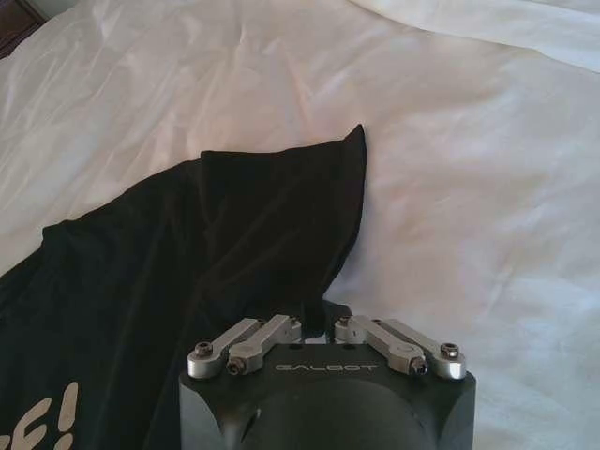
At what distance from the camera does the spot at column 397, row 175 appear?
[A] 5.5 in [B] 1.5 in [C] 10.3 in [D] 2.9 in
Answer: C
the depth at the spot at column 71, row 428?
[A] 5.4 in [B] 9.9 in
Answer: B
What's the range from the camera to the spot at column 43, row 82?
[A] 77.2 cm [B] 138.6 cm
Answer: A
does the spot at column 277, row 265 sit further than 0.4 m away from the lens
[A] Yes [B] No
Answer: B
